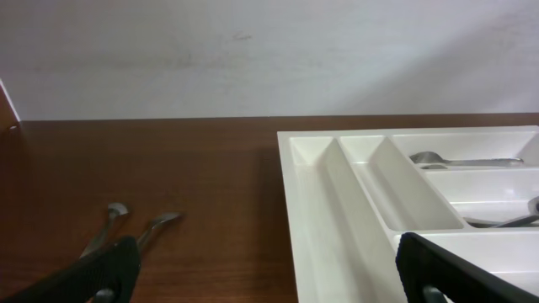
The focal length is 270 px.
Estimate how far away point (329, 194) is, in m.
0.386
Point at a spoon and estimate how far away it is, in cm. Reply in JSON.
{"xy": [167, 217], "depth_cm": 34.3}
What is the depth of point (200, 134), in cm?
54.8
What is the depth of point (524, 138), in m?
0.443
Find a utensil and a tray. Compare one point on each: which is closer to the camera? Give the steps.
Utensil: at (119, 209), depth ~ 35.3 cm
Tray: at (364, 196), depth ~ 31.0 cm
Compare the depths: 31.0 < 35.3
Closer to the camera: tray
